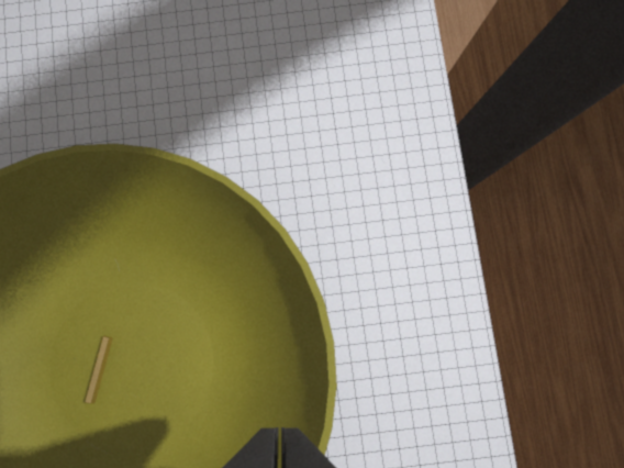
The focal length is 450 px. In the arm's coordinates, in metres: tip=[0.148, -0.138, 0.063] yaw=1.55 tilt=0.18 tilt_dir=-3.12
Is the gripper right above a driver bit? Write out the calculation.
Driver bit: pixel (98, 369)
Going straight down, the gripper lands at: (281, 392)
Gap right in the picture ~ -0.084 m
Gap up in the picture ~ 0.008 m
Picture right, in the arm's axes = (cos(yaw), sin(yaw)) = (cos(1.55), sin(1.55)) = (0.021, 1.000)
Picture up, in the arm's axes = (-sin(yaw), cos(yaw)) = (-1.000, 0.021)
Move = gap right * picture right + gap up * picture up = -0.084 * (0.021, 1.000) + 0.008 * (-1.000, 0.021) = (-0.010, -0.084) m
Target = tip + move = (0.148, -0.138) + (-0.010, -0.084) = (0.138, -0.222) m
Length of the move = sqrt((-0.010)**2 + (-0.084)**2) = 0.085 m
Lined up (within 0.02 m)? 0.085 >= 0.02, so no
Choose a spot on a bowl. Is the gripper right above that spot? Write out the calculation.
Bowl: pixel (167, 311)
Going straight down, the gripper lands at: (281, 392)
Gap right in the picture ~ -0.055 m
Gap up in the picture ~ 0.035 m
Picture right, in the arm's axes = (cos(yaw), sin(yaw)) = (cos(1.55), sin(1.55)) = (0.021, 1.000)
Picture up, in the arm's axes = (-sin(yaw), cos(yaw)) = (-1.000, 0.021)
Move = gap right * picture right + gap up * picture up = -0.055 * (0.021, 1.000) + 0.035 * (-1.000, 0.021) = (-0.036, -0.054) m
Target = tip + move = (0.148, -0.138) + (-0.036, -0.054) = (0.112, -0.192) m
Length of the move = sqrt((-0.036)**2 + (-0.054)**2) = 0.065 m
Lined up (within 0.02 m)? 0.065 >= 0.02, so no
